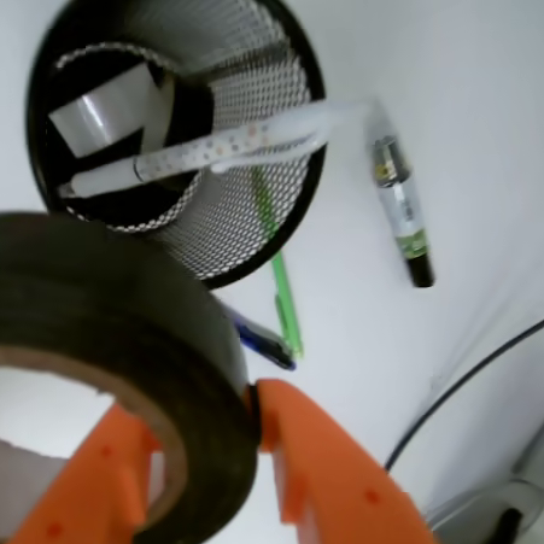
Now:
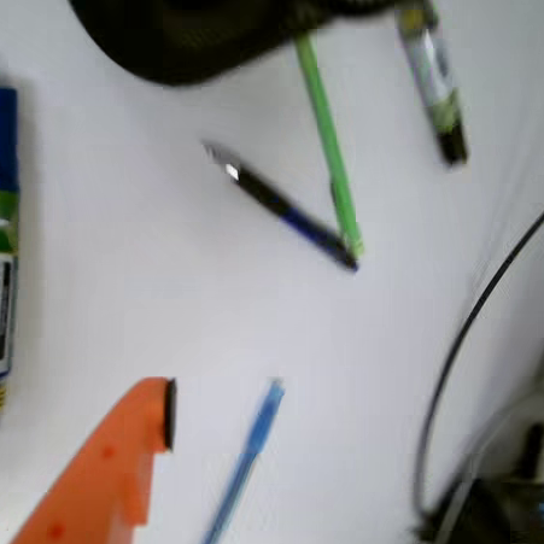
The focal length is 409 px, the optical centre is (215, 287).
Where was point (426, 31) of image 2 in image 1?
[397, 184]
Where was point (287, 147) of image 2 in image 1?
hidden
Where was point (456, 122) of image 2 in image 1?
[422, 253]
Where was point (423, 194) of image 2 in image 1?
[385, 311]
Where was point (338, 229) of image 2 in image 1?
[280, 333]
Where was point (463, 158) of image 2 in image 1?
[431, 281]
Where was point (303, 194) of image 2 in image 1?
[248, 309]
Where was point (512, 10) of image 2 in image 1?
[523, 141]
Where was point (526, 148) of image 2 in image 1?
[522, 270]
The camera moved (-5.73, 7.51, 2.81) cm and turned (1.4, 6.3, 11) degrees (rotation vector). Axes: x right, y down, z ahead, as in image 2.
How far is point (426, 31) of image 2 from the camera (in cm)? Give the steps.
In image 1: (397, 184)
Lens distortion: small
With the camera's turn undone = (397, 184) rotated by (-1.4, -6.3, -11) degrees = (324, 171)
Disparity in y = 171 - 31 = 140 px
Pixels from centre = 171 - 287 = -116 px
Depth = (focal length · move down - pixels from centre · move ahead) / disparity = (409 · 7.51 - (-116) · 2.81) / 140 = (3071.59 - (-325.96)) / 140 = 3397.55 / 140 = 24.3 cm
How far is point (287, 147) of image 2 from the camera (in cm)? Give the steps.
In image 1: hidden, so can't triangulate
Depth by eye ≈ 23.2 cm
